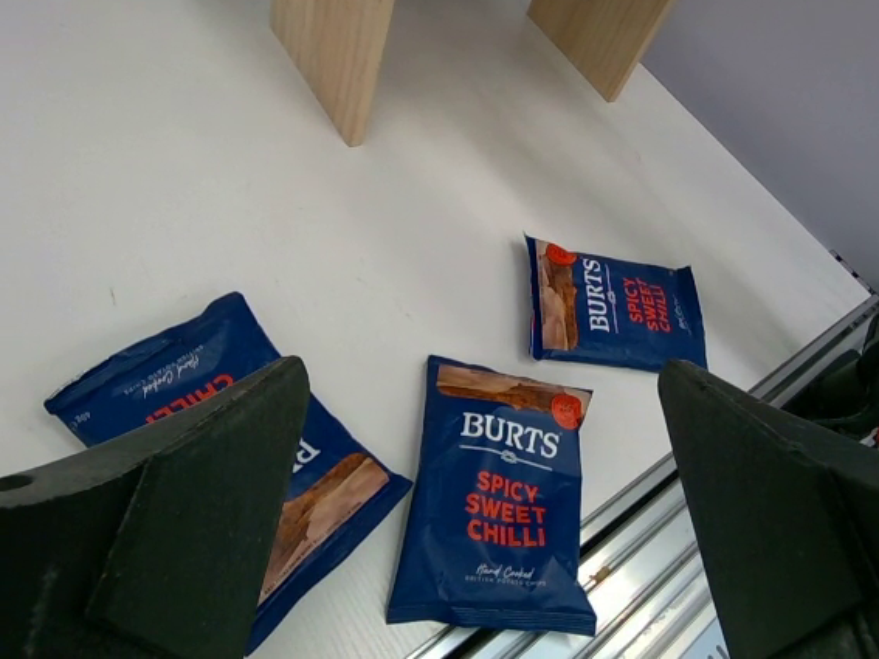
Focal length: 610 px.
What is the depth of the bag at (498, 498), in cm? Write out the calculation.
True size ≈ 17.4 cm
Edge pixels: (490, 627), (506, 376)
Apparent size = sqrt((506 - 490)^2 + (627 - 376)^2) = 252 px
Depth = focal length * true size / apparent size = 610 * 17.4 / 252 = 42.1 cm
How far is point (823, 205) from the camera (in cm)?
85.2
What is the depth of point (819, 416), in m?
0.58
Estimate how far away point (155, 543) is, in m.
0.08
